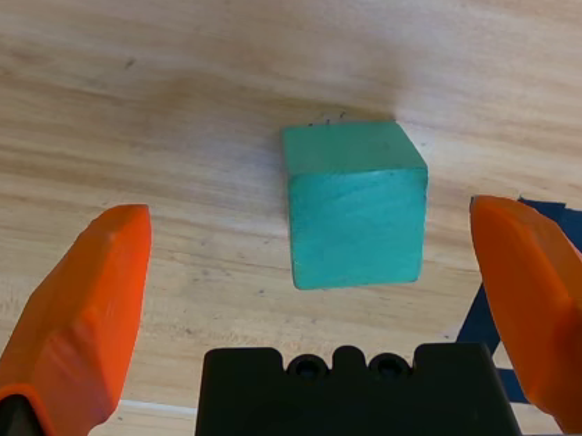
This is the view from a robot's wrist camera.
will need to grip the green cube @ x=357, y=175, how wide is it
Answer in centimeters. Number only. 4.0
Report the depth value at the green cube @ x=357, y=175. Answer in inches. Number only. 6.1
